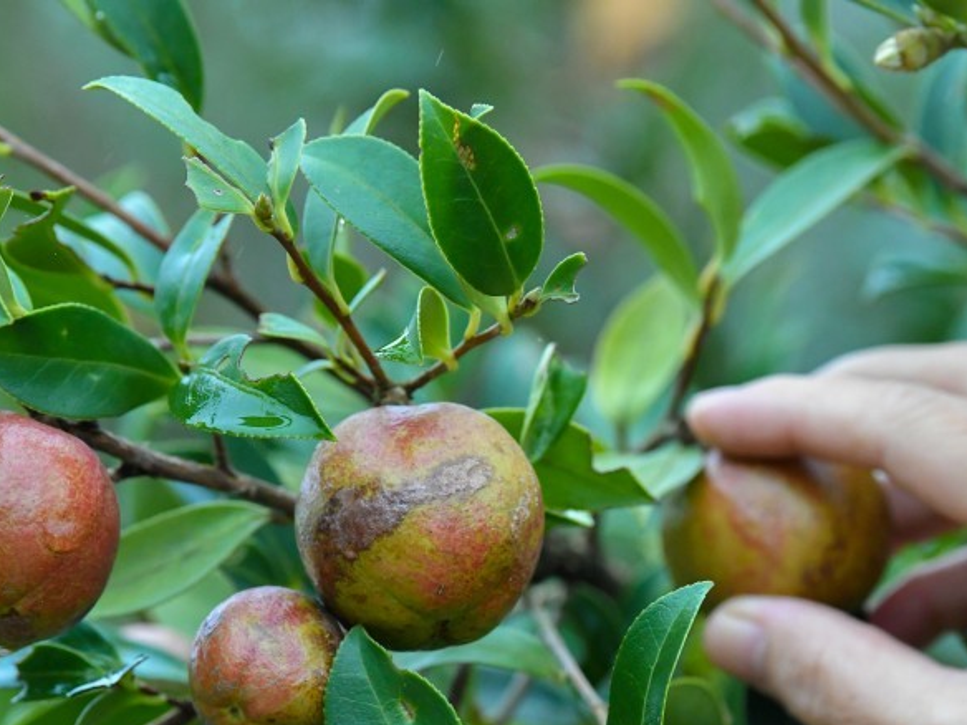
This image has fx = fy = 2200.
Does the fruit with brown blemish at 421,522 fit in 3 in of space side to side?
Yes.
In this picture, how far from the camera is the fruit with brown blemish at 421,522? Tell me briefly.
The fruit with brown blemish at 421,522 lies at roughly 0.387 m from the camera.
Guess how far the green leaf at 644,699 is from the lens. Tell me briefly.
The estimated depth of the green leaf at 644,699 from the camera is 0.393 m.
